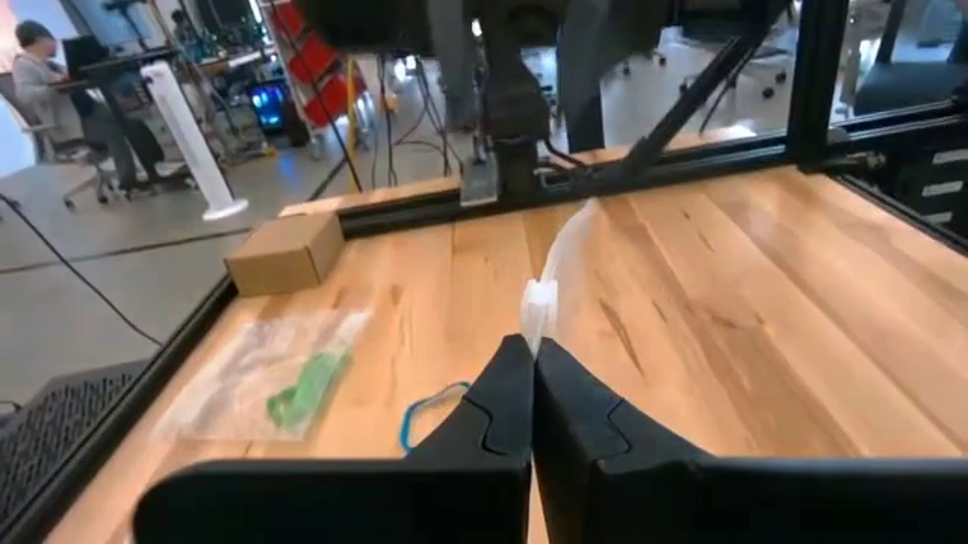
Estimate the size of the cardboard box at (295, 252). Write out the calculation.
Actual size ≈ 13.8 cm
Edge pixels: (228, 269), (343, 241)
Size in the image = √((343 - 228)² + (269 - 241)²) = 118 px
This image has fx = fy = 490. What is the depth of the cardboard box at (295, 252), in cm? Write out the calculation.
Distance from the camera = focal length × actual size / size in the image = 490 × 13.8 / 118 = 57.3 cm
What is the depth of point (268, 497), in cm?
3.4
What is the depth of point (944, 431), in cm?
28.1
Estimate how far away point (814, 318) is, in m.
0.38
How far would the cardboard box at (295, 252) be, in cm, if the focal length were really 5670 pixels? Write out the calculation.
Distance from the camera = focal length × actual size / size in the image = 5670 × 13.8 / 118 = 663.1 cm
